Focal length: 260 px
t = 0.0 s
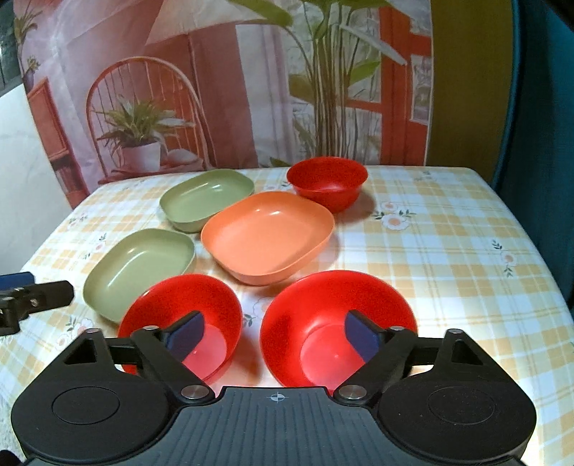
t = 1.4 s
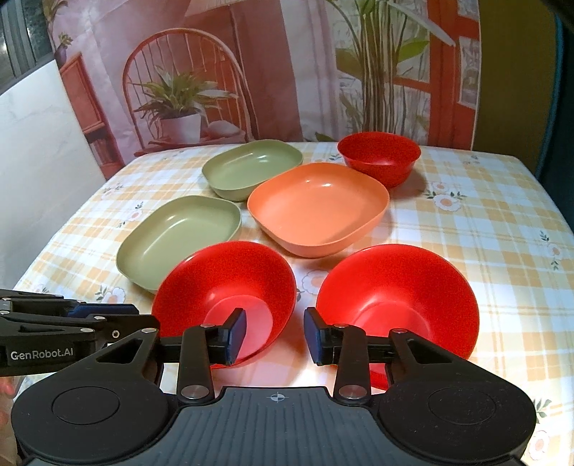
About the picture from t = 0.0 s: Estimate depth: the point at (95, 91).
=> 532 millimeters.
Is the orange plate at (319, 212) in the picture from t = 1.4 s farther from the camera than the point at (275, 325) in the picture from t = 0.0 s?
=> Yes.
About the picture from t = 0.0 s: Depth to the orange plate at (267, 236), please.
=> 352 millimeters.
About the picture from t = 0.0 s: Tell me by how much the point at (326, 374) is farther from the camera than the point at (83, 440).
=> 172 millimeters.
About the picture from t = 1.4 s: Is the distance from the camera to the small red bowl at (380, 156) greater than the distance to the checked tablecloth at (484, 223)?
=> Yes.
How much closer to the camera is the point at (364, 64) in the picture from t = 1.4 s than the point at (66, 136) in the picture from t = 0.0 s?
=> 237 millimeters.
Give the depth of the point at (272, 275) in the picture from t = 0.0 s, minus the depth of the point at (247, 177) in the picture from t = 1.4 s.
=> -147 millimeters.
